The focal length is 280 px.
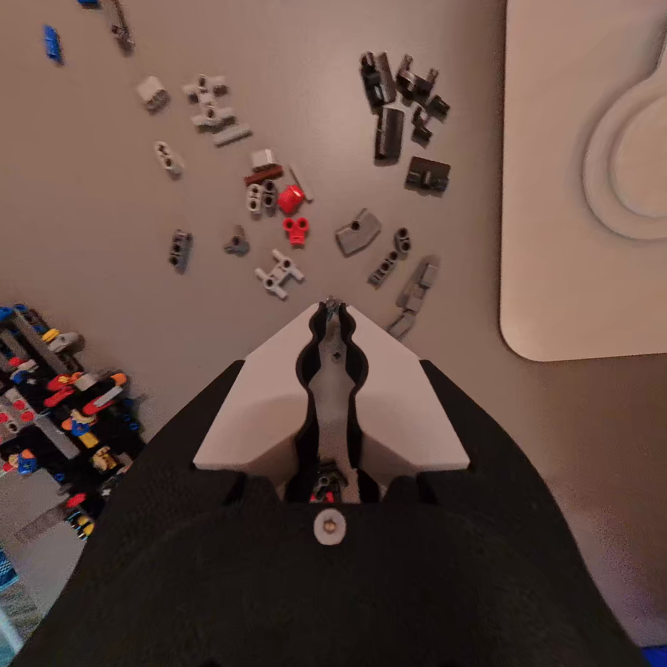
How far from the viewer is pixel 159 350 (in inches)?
7.64

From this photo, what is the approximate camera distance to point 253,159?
0.164 m

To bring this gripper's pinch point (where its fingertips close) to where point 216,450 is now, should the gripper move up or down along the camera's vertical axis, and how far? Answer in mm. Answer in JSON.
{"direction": "down", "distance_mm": 42}

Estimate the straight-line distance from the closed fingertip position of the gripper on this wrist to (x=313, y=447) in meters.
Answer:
0.108

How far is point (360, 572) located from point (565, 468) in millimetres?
231

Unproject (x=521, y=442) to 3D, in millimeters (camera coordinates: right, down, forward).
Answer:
(132, 77, 197)

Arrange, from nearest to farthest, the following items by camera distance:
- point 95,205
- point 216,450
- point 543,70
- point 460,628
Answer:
point 460,628 < point 216,450 < point 543,70 < point 95,205

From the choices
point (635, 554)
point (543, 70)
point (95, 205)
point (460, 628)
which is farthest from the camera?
point (635, 554)

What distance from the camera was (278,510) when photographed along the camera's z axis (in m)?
0.052

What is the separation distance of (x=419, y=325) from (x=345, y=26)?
176mm

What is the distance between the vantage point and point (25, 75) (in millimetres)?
165

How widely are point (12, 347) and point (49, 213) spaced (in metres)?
0.092

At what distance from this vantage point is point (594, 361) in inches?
7.28

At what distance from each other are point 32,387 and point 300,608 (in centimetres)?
21.4

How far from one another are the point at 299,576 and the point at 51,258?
0.805 feet

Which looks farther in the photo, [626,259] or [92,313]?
[92,313]

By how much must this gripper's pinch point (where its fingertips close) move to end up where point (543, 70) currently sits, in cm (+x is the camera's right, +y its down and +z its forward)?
(11.5, -13.0, 0.1)

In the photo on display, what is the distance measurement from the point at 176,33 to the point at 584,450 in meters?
0.368

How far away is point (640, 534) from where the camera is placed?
206 millimetres

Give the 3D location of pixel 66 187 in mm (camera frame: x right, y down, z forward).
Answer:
(-169, -92, 176)

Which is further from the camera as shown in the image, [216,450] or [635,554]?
[635,554]

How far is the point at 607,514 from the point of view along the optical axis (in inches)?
8.04

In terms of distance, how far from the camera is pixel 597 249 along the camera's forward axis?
0.169 metres

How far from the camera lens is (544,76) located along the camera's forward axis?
154mm

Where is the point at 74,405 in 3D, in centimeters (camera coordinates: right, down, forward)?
(-16.1, 4.5, 17.4)

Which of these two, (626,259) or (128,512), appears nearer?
(128,512)

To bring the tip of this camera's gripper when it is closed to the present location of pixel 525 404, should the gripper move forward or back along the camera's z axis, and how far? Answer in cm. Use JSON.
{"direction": "forward", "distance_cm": 4.0}
